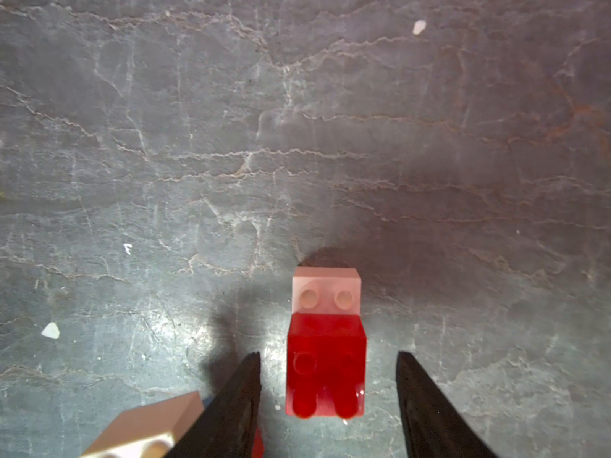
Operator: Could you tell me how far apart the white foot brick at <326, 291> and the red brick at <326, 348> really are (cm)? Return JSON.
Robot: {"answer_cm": 2.4}
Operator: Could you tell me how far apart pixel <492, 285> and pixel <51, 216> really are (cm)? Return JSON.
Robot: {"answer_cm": 23.5}
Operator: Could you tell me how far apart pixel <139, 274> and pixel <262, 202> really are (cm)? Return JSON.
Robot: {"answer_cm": 7.4}
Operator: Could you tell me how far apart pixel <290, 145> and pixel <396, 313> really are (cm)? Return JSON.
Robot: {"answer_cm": 10.1}
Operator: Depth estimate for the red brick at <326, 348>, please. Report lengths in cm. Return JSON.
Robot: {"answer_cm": 10.1}
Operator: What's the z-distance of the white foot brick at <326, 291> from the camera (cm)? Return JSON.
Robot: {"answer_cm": 11.8}
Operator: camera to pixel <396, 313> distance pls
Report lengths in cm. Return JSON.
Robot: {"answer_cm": 13.8}
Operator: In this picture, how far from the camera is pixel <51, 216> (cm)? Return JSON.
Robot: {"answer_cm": 14.3}
